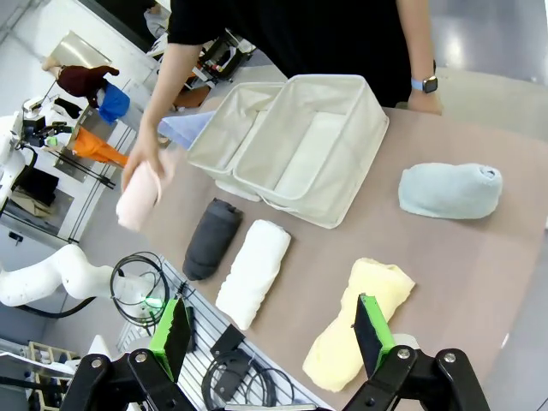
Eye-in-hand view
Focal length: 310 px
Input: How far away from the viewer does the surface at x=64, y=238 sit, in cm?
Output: ~383.6 cm
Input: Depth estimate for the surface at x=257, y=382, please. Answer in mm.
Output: ~718 mm
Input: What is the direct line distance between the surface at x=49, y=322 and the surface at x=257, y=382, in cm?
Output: ~479.7 cm
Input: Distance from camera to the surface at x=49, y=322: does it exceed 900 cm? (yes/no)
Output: no
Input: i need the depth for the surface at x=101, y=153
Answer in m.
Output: ~3.348 m
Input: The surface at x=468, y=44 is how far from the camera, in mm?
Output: ~1578 mm
